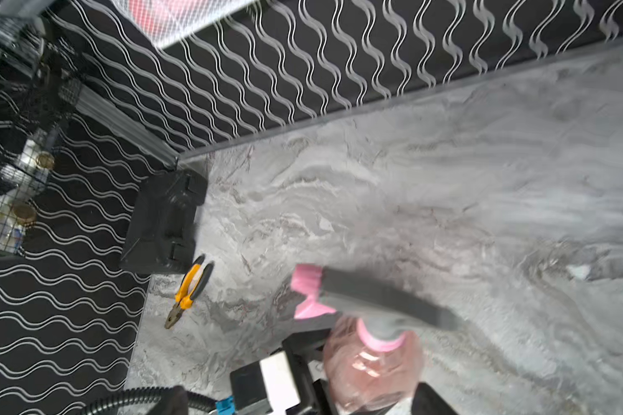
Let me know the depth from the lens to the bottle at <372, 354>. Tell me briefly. Maybe 22.2 centimeters.
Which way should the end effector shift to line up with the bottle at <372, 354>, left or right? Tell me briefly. Easy: right.
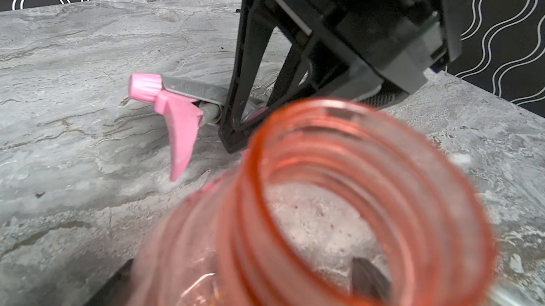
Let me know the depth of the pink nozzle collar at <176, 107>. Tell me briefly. Maybe 13.2 centimeters.
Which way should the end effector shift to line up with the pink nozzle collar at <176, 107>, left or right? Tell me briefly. Easy: left.
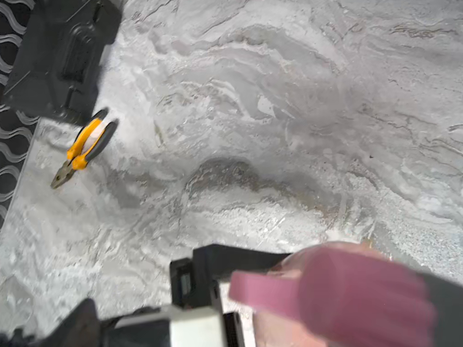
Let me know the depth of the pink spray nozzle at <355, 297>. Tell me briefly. Maybe 7.0 centimeters.
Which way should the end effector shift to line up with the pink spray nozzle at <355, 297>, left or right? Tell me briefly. Easy: right.
